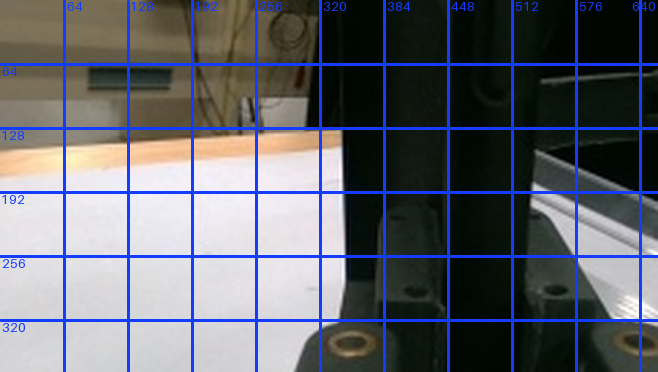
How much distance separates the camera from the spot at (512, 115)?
I'd say 6.8 centimetres.
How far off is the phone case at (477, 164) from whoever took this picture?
7.0 centimetres from the camera.
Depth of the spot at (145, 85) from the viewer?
160.2 centimetres from the camera.
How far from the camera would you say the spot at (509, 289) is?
The camera is 7.5 centimetres from the spot at (509, 289).
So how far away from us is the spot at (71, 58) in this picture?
146.3 centimetres, roughly.
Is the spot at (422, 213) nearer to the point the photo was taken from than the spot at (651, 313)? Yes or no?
Yes
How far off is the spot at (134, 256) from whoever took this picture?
The depth is 34.7 centimetres.
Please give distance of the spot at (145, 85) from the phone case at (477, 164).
roughly 162.7 centimetres
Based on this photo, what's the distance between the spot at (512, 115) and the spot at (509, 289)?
About 2.3 centimetres.
